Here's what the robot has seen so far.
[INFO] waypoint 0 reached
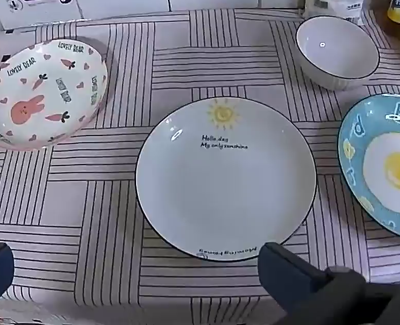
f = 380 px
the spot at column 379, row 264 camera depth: 39cm
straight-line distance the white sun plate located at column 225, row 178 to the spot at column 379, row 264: 21cm
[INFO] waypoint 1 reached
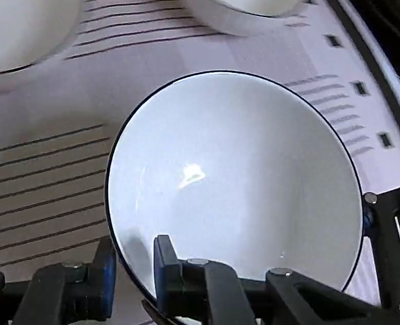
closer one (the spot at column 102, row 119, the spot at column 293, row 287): the spot at column 293, row 287
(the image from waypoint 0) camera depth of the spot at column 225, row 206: 43cm
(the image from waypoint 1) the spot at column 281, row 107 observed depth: 20cm
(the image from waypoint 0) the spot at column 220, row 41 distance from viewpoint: 56cm
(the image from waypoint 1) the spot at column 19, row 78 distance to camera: 21cm
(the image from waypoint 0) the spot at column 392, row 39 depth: 56cm
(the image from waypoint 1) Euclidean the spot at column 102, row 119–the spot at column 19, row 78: 7cm
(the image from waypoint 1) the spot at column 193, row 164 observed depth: 19cm
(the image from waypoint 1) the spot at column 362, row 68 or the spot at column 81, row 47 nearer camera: the spot at column 81, row 47
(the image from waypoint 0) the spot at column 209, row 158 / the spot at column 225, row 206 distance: 6cm
